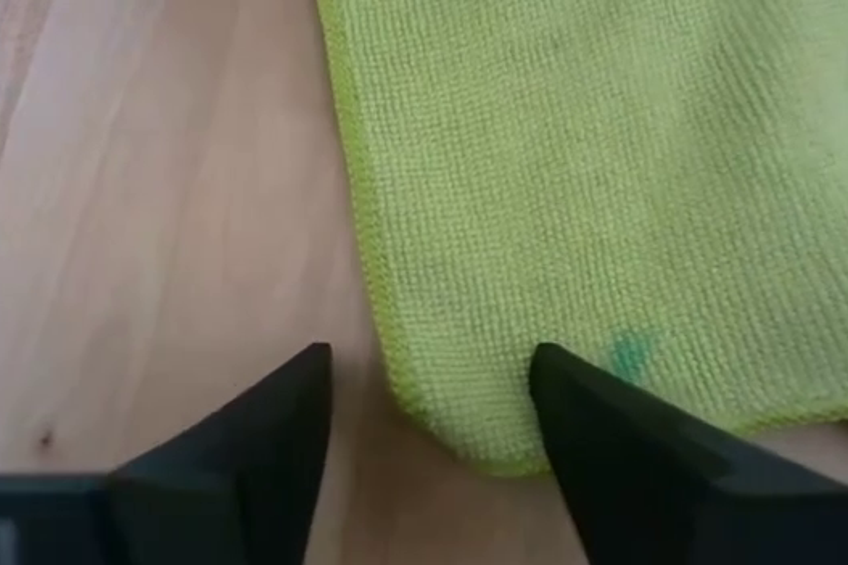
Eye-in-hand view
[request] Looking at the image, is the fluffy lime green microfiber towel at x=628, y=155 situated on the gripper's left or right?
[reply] right
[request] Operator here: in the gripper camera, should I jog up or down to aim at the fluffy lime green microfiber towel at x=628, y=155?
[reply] up
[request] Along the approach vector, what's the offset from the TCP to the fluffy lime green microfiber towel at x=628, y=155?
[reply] ~8 mm
